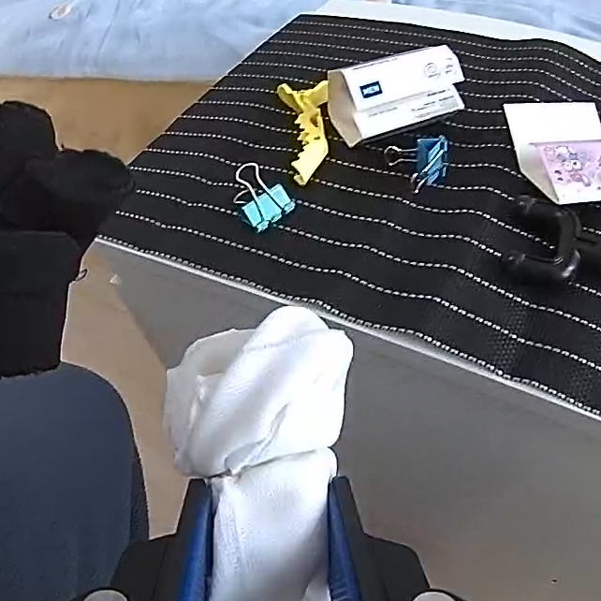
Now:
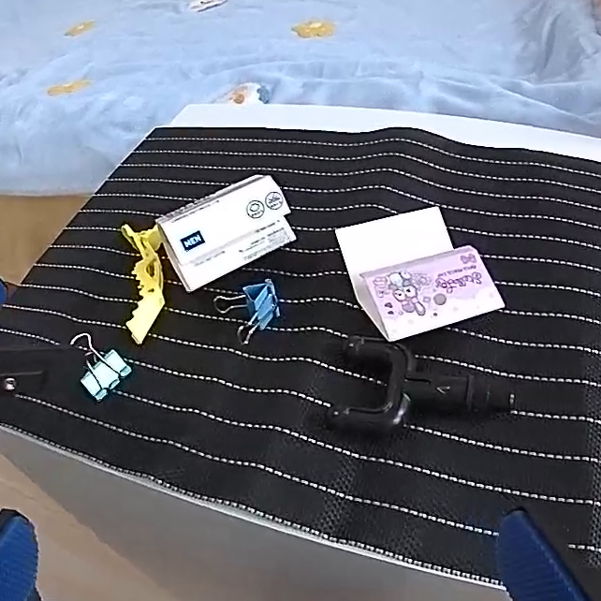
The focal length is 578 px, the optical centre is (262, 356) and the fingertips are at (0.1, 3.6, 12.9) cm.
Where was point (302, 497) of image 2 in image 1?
[477, 334]
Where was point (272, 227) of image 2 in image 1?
[443, 93]
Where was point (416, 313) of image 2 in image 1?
[583, 183]
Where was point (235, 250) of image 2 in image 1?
[407, 108]
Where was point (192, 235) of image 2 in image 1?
[371, 84]
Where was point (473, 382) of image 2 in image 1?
out of view
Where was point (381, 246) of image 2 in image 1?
[546, 126]
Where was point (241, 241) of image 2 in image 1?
[415, 99]
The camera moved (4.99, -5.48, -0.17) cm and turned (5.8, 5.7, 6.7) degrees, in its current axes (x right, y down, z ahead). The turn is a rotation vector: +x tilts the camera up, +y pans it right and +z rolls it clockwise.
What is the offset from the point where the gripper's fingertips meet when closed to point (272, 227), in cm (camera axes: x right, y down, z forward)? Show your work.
Same point in image 1: (443, 93)
Lens distortion: too large to triangulate
Estimated depth ≈ 30.6 cm
Right of the camera ≈ 0.5 cm
Down from the camera ≈ -7.0 cm
From the fingertips = (right, down, depth) − fingertips = (0.5, -7.0, 30.6) − (0.1, 3.6, 12.9) = (0.4, -10.6, 17.7) cm
Between the fingers? no
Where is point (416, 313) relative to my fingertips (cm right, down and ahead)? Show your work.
Same point in image 1: (583, 183)
Lens distortion: too large to triangulate
Estimated depth ≈ 26.7 cm
Right of the camera ≈ 7.3 cm
Down from the camera ≈ -2.1 cm
From the fingertips = (right, down, depth) − fingertips = (7.3, -2.1, 26.7) − (0.1, 3.6, 12.9) = (7.2, -5.7, 13.8) cm
Between the fingers? no
